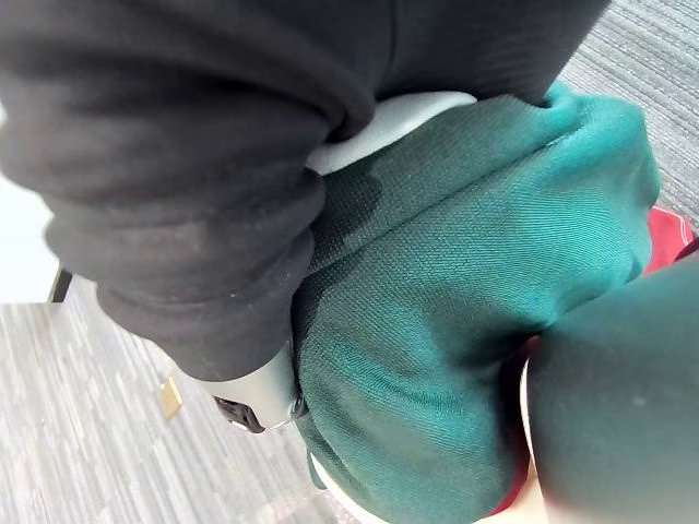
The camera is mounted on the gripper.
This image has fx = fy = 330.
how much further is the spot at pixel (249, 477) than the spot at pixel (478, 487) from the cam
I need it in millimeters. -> My estimate is 731 mm.
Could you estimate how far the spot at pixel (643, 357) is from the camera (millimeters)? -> That's 61 mm.
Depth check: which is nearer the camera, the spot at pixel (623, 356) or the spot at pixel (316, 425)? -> The spot at pixel (623, 356) sits closer.
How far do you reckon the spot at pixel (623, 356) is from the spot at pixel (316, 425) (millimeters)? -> They're about 70 mm apart.
